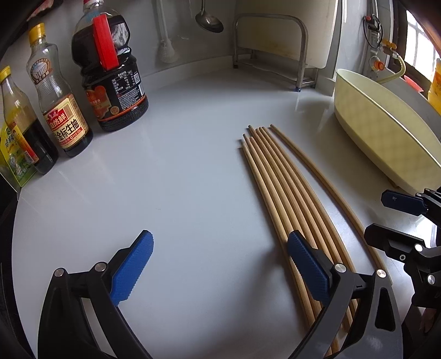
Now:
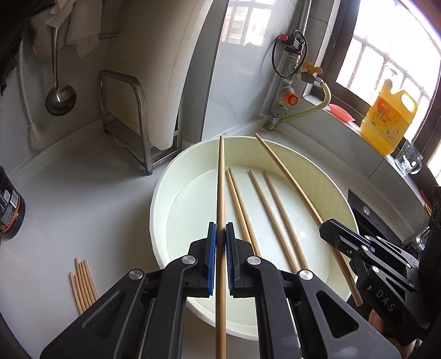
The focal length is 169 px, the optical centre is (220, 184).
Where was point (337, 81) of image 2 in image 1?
[405, 59]
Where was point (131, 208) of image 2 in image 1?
[294, 105]
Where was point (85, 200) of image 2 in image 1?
[241, 97]
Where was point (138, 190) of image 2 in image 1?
[295, 98]
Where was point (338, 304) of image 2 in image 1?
on the gripper
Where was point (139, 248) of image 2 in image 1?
[315, 128]
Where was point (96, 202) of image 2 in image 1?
[256, 99]
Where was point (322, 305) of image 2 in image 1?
on the gripper
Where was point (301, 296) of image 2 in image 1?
on the gripper
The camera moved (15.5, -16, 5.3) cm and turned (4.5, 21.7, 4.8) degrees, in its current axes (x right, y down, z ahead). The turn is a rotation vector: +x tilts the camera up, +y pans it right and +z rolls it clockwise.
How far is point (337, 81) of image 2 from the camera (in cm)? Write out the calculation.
Match in image 1: (405, 59)
Lens distortion: too large to triangulate
Estimated depth ~ 41.6 cm
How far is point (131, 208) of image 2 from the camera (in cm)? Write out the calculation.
Match in image 1: (294, 105)
Lens distortion: too large to triangulate
Estimated depth ~ 23.8 cm
